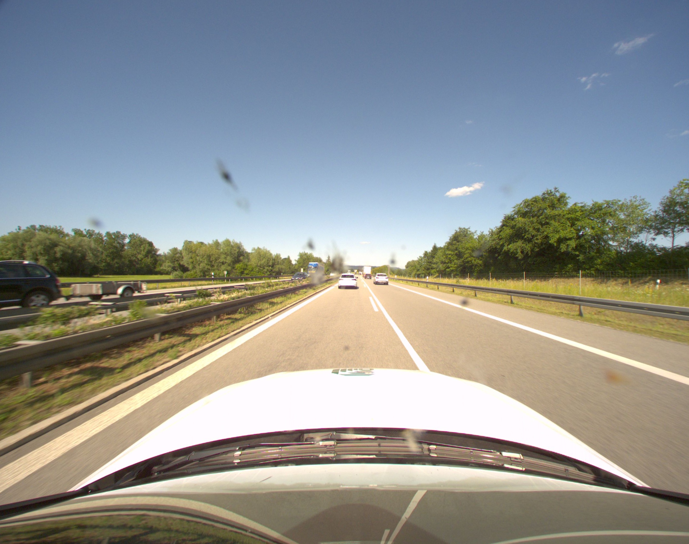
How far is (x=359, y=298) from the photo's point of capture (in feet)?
49.7

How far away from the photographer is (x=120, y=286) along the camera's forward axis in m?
13.0

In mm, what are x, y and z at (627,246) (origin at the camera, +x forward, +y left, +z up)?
(35756, -38646, 3219)

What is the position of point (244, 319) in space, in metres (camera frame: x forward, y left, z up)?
(7.65, 3.09, -1.45)

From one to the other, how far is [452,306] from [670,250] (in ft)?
112

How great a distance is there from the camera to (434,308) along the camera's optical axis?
35.4 ft

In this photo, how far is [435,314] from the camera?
9.14 meters

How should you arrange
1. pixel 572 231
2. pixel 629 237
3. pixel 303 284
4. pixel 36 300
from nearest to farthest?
pixel 36 300 → pixel 303 284 → pixel 629 237 → pixel 572 231

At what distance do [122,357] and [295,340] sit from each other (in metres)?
2.98

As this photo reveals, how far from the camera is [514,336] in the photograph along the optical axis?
6.02 metres

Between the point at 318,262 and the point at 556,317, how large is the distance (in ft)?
212

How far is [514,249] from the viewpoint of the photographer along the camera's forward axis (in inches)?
1889

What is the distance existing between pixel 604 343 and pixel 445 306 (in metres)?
6.31

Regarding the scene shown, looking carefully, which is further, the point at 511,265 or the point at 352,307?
the point at 511,265

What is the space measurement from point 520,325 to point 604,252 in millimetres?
43594

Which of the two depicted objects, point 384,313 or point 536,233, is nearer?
point 384,313

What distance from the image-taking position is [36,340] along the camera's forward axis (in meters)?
3.14

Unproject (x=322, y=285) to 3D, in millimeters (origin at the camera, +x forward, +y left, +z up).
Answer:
(25804, 2691, -1501)

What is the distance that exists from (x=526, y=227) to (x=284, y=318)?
5244 centimetres

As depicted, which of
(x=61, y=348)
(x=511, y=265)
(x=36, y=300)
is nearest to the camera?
(x=61, y=348)

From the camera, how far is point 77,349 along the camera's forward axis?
10.9 feet

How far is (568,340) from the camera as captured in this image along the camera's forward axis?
18.9 feet

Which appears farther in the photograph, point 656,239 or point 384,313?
point 656,239
